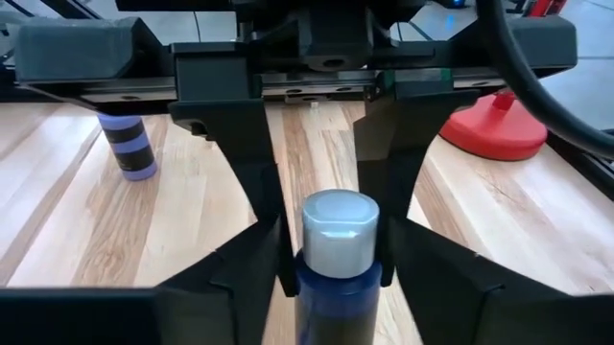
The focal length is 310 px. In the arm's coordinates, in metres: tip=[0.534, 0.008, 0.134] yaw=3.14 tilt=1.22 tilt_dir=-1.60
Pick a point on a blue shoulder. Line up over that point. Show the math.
Blue shoulder: at (338, 288)
Where the gripper would land: (337, 227)
Gap right in the picture ≈ 0.001 m
Gap up in the picture ≈ -0.014 m
Picture right, in the arm's axes = (cos(yaw), sin(yaw)) = (cos(3.14), sin(3.14)) = (-1.000, 0.002)
Picture up, in the arm's axes = (-sin(yaw), cos(yaw)) = (-0.002, -1.000)
Move = gap right × picture right + gap up × picture up = 0.001 × (-1.000, 0.002) + (-0.014) × (-0.002, -1.000) = (-0.001, 0.014) m
New position = tip + move = (0.534, 0.008) + (-0.001, 0.014) = (0.533, 0.022) m
Distance to move = √((-0.001)² + 0.014²) = 0.014 m
Lined up before the move (within 0.02 m)? 0.014 < 0.02, so yes
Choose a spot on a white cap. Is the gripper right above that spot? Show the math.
White cap: at (341, 225)
Where the gripper would land: (337, 227)
Gap right in the picture ≈ 0.001 m
Gap up in the picture ≈ -0.002 m
Picture right, in the arm's axes = (cos(yaw), sin(yaw)) = (cos(3.14), sin(3.14)) = (-1.000, 0.002)
Picture up, in the arm's axes = (-sin(yaw), cos(yaw)) = (-0.002, -1.000)
Move = gap right × picture right + gap up × picture up = 0.001 × (-1.000, 0.002) + (-0.002) × (-0.002, -1.000) = (-0.001, 0.002) m
New position = tip + move = (0.534, 0.008) + (-0.001, 0.002) = (0.533, 0.010) m
Distance to move = √((-0.001)² + 0.002²) = 0.002 m
Lined up (within 0.02 m)? 0.002 < 0.02, so yes
